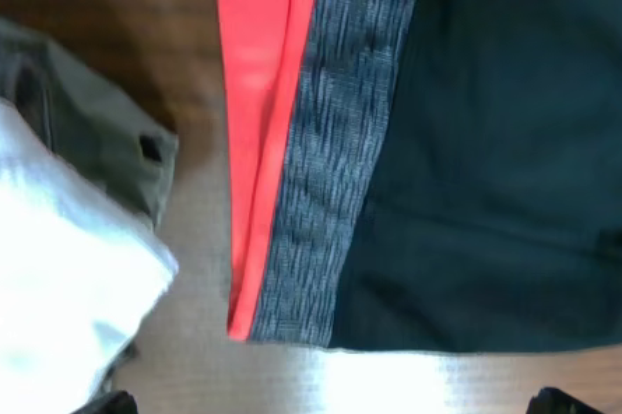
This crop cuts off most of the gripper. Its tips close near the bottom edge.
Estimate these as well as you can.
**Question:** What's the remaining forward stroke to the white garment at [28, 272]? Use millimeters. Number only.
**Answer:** 30

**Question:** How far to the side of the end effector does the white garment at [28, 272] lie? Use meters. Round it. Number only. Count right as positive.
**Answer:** -0.08

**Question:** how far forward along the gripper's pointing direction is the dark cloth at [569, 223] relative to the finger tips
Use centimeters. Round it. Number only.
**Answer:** 13

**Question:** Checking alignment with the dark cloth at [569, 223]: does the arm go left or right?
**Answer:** right

